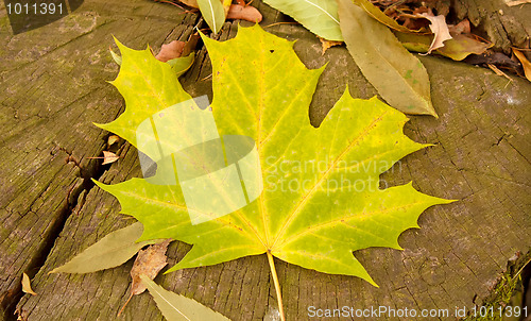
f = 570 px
The picture puts the curled dry leaf located at (449, 47) at a depth of 28.6 cm.
From the viewpoint of this photo, the dry brown leaf located at (147, 267) is 24.7 cm away.
From where the picture was taken, the surface at (245, 180) is about 24.4 cm away.
The depth of the green maple leaf located at (291, 163) is 24.5 cm.
The surface at (362, 195) has a depth from the camera of 24.1 cm.
Measured point to point, the dry brown leaf located at (147, 267) and the green maple leaf located at (291, 163) are 7.7 cm apart.
